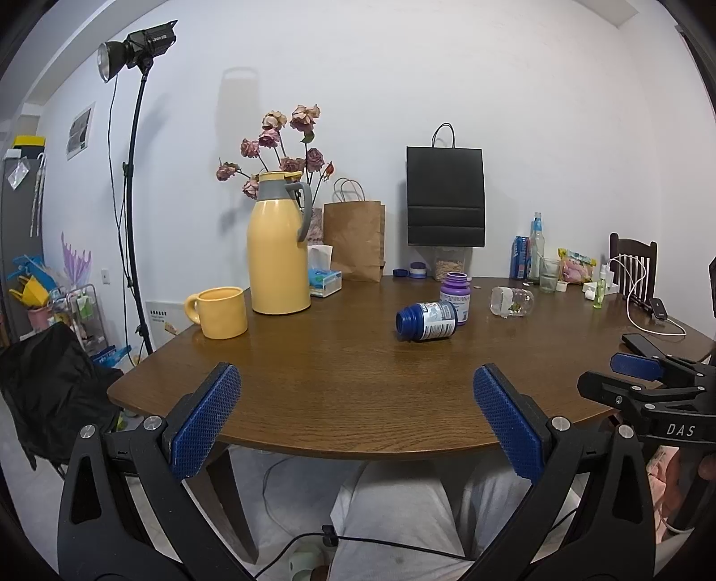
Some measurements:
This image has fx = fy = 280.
Okay, the point at (415, 195) versus the point at (502, 278): which one's closer to the camera?
point at (415, 195)
What's the 3D distance the point at (503, 129) to the point at (420, 248) in centimetres?
59.0
distance camera the point at (503, 129)
Give it in centimetres.
82.3
Tell me the distance between the camera and the point at (329, 215). Give it in centimetres.
93.1
how far away is the point at (420, 248) from the camera in this shot
Give it in centimetres.
97.3
How far is the point at (360, 116) to the point at (420, 275) in centimetres?
61.9
How far is the point at (360, 116) from me, looking through this camera in centimetres?
86.3
